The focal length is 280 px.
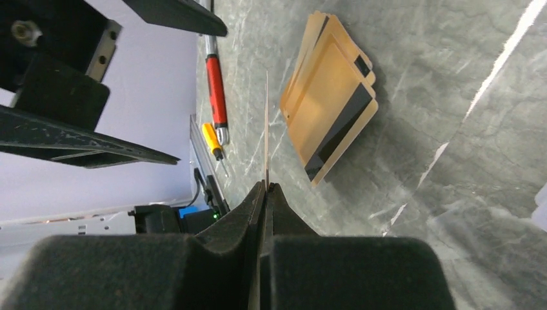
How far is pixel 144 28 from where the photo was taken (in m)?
0.52

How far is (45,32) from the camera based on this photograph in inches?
6.81

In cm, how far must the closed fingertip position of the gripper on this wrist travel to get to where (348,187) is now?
6.3

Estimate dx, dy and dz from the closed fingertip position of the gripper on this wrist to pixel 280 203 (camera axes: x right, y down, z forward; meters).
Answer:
(0.007, 0.001, -0.040)

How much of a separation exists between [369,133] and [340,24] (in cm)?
6.5

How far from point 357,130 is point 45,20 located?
0.20 meters

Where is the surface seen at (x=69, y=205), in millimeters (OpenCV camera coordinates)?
(-536, 132, 711)

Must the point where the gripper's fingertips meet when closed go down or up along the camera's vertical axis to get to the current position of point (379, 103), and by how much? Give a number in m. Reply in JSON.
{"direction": "up", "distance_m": 0.046}

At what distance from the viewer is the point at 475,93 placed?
4.27 inches

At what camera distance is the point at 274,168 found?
0.946 ft

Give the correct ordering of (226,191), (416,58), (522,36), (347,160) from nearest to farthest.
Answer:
(522,36), (416,58), (347,160), (226,191)

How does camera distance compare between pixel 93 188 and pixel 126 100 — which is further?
pixel 93 188

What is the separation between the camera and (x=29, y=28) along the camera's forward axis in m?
0.17

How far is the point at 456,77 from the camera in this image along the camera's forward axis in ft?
0.37

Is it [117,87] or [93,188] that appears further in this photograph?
[93,188]

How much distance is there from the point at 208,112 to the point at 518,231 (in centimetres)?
49.0

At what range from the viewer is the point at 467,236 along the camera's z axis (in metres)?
0.12

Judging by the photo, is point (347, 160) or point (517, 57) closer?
point (517, 57)

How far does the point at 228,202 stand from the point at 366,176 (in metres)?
0.35

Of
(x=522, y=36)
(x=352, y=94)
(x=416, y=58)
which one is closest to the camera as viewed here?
(x=522, y=36)

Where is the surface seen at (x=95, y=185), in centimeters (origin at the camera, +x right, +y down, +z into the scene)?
(-46.3, 7.9, 70.1)

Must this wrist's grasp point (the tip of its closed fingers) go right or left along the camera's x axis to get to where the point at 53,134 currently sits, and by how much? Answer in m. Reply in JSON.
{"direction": "left", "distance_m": 0.113}

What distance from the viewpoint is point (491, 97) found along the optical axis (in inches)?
4.07

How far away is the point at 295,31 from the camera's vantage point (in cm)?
21.9

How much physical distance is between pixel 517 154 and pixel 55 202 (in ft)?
2.89

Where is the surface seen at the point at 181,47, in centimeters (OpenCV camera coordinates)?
(-19.7, -21.5, 56.6)
